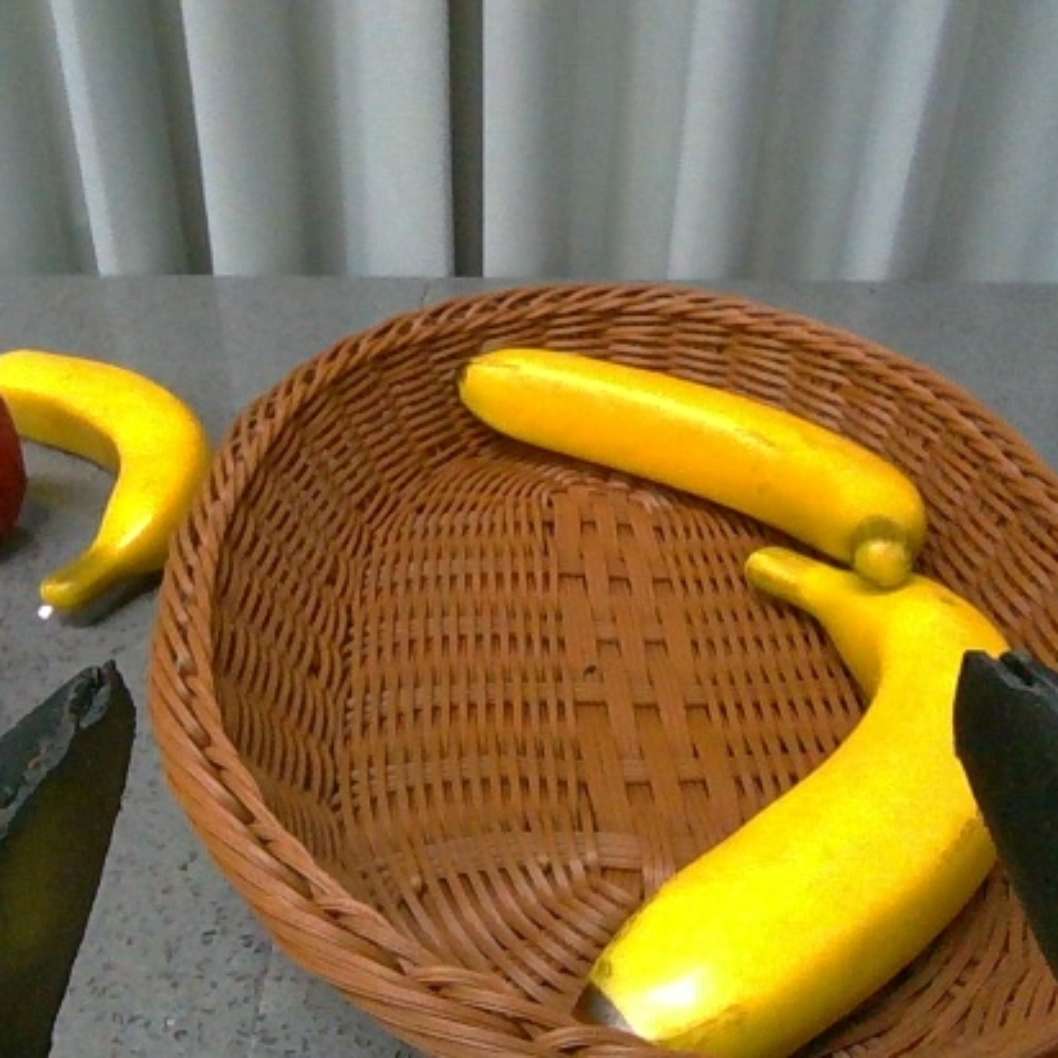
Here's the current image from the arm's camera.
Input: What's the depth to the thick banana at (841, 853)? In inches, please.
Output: roughly 8.6 in
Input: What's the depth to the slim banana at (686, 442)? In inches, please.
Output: roughly 14.6 in
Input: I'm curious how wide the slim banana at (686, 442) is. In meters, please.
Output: roughly 0.041 m
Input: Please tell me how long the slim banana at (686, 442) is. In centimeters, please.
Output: roughly 17.4 cm
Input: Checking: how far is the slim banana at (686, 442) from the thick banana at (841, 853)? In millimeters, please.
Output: roughly 178 mm
